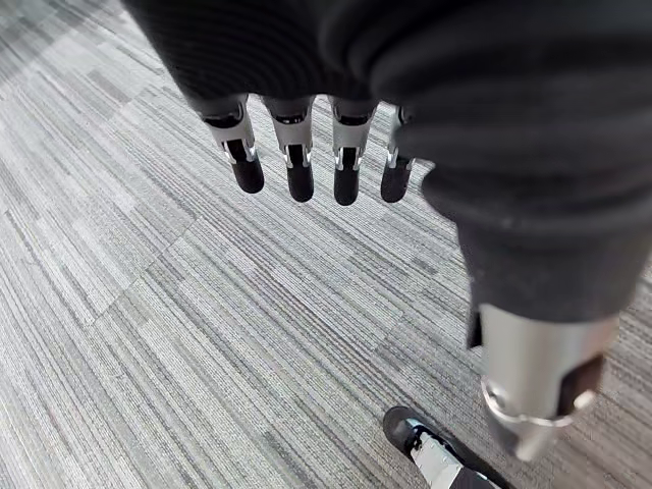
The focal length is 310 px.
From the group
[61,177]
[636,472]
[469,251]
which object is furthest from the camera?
[61,177]

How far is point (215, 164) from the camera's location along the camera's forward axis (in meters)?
0.737

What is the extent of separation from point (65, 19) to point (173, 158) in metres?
0.948

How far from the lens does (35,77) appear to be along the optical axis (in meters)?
1.019

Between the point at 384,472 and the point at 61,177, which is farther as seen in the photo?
the point at 61,177

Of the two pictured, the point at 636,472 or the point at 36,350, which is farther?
the point at 36,350

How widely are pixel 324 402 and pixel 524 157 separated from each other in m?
0.529

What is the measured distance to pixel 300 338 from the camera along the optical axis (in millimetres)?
549

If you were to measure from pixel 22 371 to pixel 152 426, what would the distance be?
0.334 metres

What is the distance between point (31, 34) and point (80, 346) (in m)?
1.322

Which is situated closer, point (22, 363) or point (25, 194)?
point (22, 363)

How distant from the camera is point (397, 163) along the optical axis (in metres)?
0.128

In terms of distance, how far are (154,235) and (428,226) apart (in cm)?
58.8

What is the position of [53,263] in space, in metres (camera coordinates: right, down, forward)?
(-0.649, 0.023, 0.710)

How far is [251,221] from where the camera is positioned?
66.0 centimetres

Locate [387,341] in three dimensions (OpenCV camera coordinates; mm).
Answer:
(88, 149, 522)

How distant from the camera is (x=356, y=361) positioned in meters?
0.519

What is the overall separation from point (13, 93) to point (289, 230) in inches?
45.57

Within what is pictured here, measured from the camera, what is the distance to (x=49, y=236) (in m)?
0.743

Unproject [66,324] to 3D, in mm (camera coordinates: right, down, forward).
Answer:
(-560, 148, 643)

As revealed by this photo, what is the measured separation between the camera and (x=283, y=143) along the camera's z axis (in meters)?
0.148

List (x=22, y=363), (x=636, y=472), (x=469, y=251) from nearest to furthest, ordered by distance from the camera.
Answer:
1. (x=469, y=251)
2. (x=636, y=472)
3. (x=22, y=363)

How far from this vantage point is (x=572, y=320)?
0.152ft
